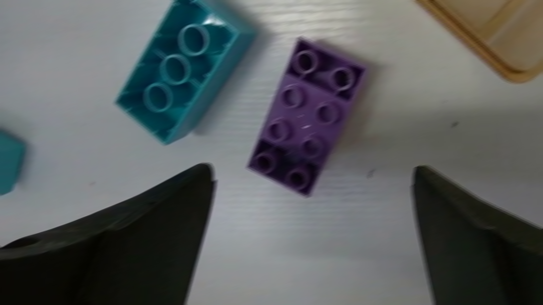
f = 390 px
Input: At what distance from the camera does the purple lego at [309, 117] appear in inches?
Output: 6.5 inches
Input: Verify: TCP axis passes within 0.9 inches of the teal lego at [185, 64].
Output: no
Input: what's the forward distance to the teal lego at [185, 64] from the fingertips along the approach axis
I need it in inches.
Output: 1.8 inches
